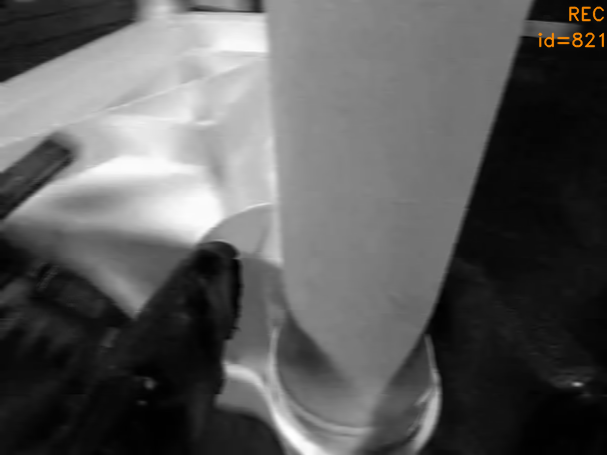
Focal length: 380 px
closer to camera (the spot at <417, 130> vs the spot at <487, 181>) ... spot at <417, 130>
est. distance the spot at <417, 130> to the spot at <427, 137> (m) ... 0.002
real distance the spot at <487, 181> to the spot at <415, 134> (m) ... 0.263
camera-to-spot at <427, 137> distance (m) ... 0.056
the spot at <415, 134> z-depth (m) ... 0.055
